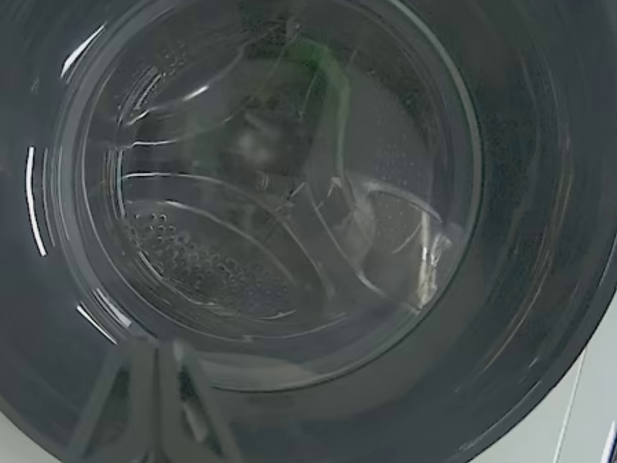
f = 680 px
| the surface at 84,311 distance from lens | 49.6 centimetres |
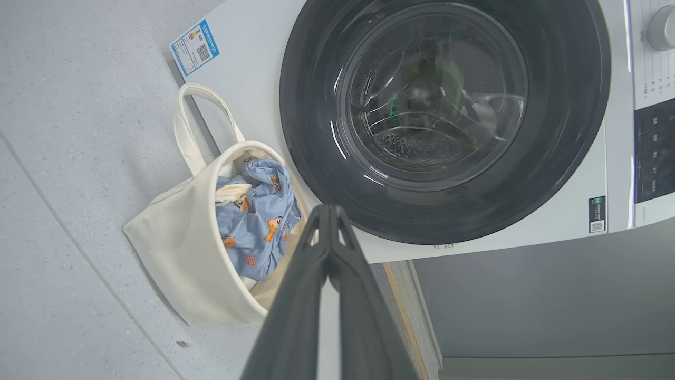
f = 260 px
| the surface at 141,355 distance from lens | 41.2 centimetres |
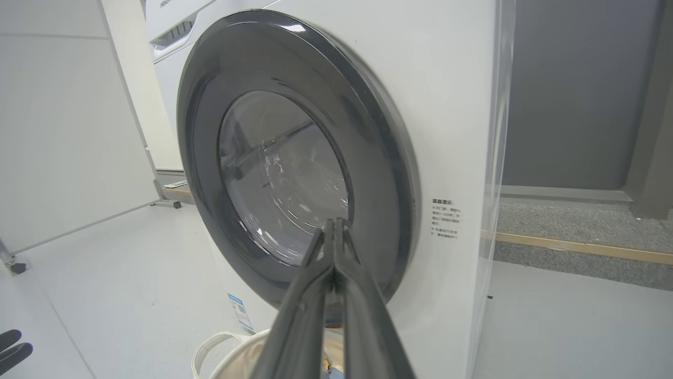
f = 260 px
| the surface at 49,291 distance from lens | 110.4 centimetres |
